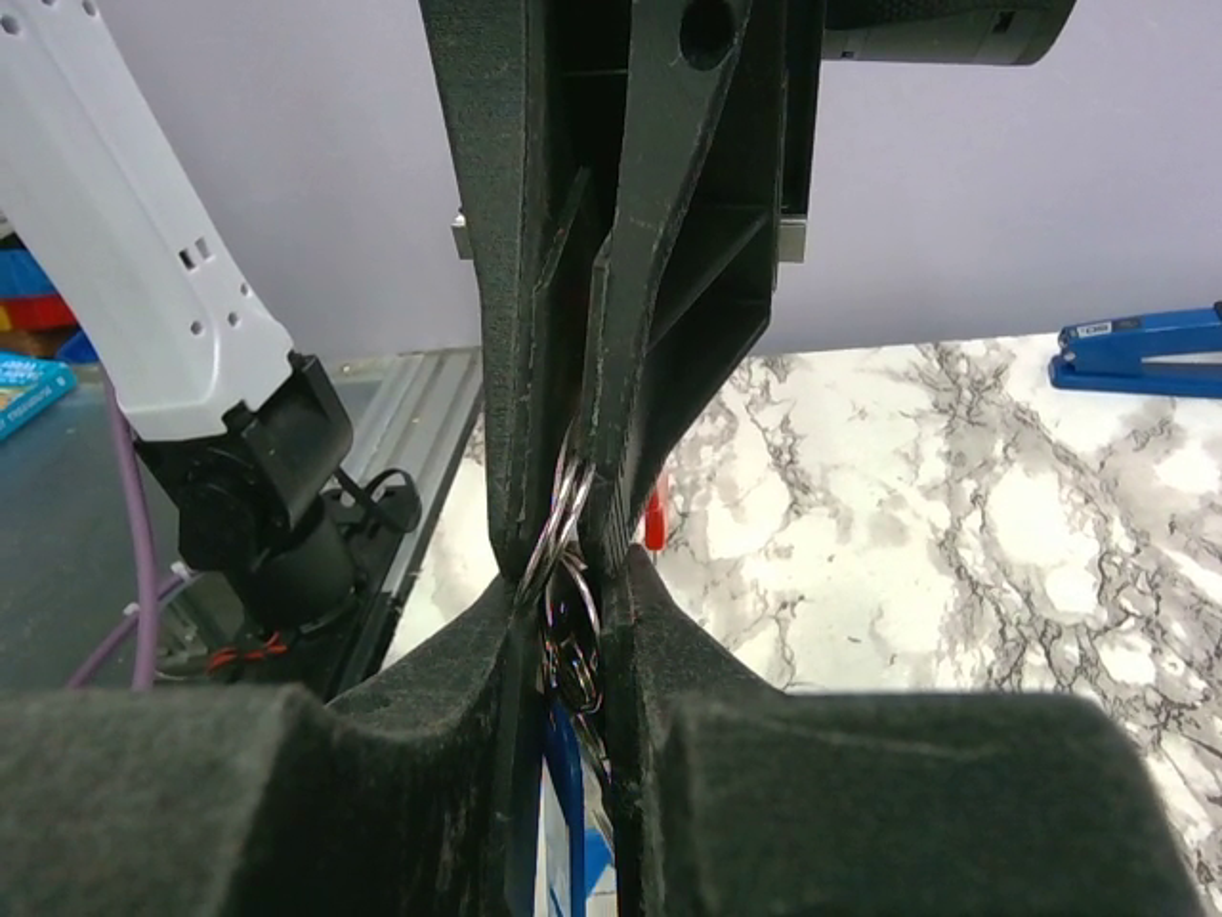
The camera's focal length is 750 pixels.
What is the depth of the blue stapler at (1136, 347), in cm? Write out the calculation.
Physical size: about 4.7 cm
Opposite edges: (1136, 318), (1136, 392)
Size in the image = 392 - 318 = 74 px
Distance = focal length * physical size / size in the image = 750 * 4.7 / 74 = 47.6 cm
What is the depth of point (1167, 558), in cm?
37.3
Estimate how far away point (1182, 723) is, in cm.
30.7
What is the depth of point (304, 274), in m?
0.626
